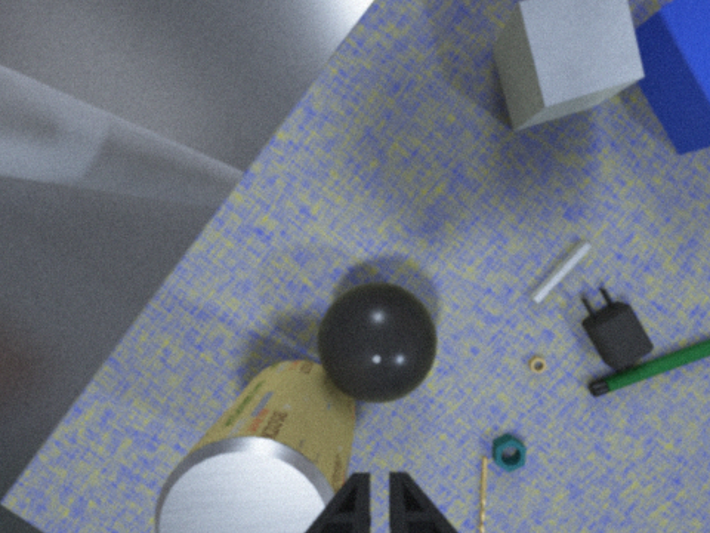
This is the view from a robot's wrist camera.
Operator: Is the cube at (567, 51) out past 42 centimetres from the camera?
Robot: No.
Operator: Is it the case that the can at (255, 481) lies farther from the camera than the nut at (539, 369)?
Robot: No.
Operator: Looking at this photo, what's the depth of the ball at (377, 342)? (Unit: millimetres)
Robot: It's 202 millimetres away.
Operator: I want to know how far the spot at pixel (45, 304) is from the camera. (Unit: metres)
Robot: The spot at pixel (45, 304) sits about 1.29 metres away.
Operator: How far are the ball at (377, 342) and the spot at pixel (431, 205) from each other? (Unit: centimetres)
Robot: Looks like 10 centimetres.
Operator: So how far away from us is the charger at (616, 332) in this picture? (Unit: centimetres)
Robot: The charger at (616, 332) sits about 24 centimetres away.
